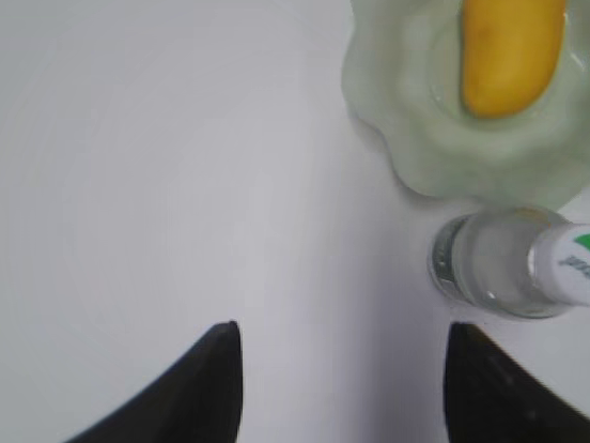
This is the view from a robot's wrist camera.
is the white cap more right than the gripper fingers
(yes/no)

Yes

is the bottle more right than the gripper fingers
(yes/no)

Yes

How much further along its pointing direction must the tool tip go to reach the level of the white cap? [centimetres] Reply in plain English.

Ignoring sideways offset, the white cap is ahead of the fingertips along the gripper's axis by 7.7 cm.

